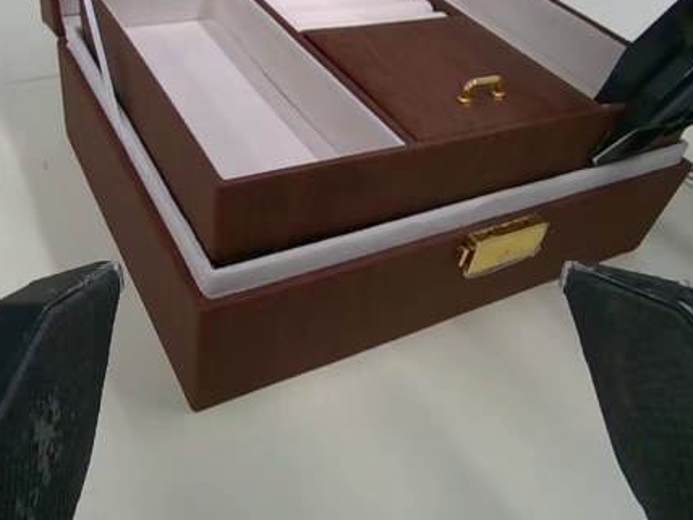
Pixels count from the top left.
Using depth, how far is the spot at column 408, row 344 from the tray at pixel column 402, row 166? Answer in cm. No need to be exact. -> Approx. 8 centimeters
Tell me which of the spot at column 426, row 68 and the spot at column 630, row 378 sits nearer to the lens. -> The spot at column 630, row 378
What's the z-distance of the tray at pixel column 402, row 166 from the camera? Answer in cm. No need to be exact. -> Approx. 19 centimeters
Is the spot at column 632, row 430 or is the spot at column 441, row 392 the farther one from the camera? -> The spot at column 441, row 392
